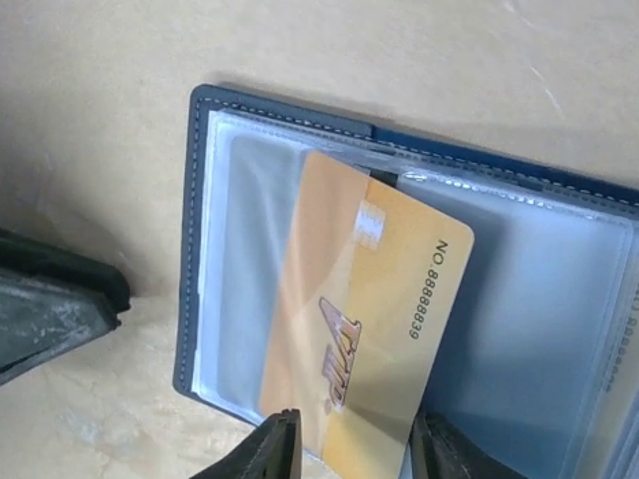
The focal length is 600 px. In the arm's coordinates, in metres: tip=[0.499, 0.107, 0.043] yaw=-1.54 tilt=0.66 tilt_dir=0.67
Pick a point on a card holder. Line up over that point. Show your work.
Card holder: at (586, 240)
Going straight down, the gripper lands at: (374, 418)
Gap right in the image ≈ 0.047 m
Gap up in the image ≈ 0.048 m
Image right, in the arm's axes = (cos(yaw), sin(yaw)) = (cos(-1.54), sin(-1.54)) = (0.031, -1.000)
Image up, in the arm's axes = (-sin(yaw), cos(yaw)) = (1.000, 0.031)
Move = gap right × image right + gap up × image up = 0.047 × (0.031, -1.000) + 0.048 × (1.000, 0.031) = (0.049, -0.046) m
Goal = tip + move = (0.499, 0.107) + (0.049, -0.046) = (0.548, 0.061) m
Distance to move = √(0.049² + (-0.046)²) = 0.067 m
Lined up before moving (within 0.02 m)? 0.067 ≥ 0.02, so no
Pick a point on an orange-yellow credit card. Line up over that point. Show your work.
Orange-yellow credit card: at (376, 249)
Going straight down, the gripper lands at: (374, 418)
Gap right in the image ≈ 0.000 m
Gap up in the image ≈ 0.045 m
Image right, in the arm's axes = (cos(yaw), sin(yaw)) = (cos(-1.54), sin(-1.54)) = (0.031, -1.000)
Image up, in the arm's axes = (-sin(yaw), cos(yaw)) = (1.000, 0.031)
Move = gap right × image right + gap up × image up = 0.000 × (0.031, -1.000) + 0.045 × (1.000, 0.031) = (0.045, 0.001) m
Goal = tip + move = (0.499, 0.107) + (0.045, 0.001) = (0.544, 0.108) m
Distance to move = √(0.045² + 0.001²) = 0.045 m
Lined up before moving (within 0.02 m)? 0.045 ≥ 0.02, so no
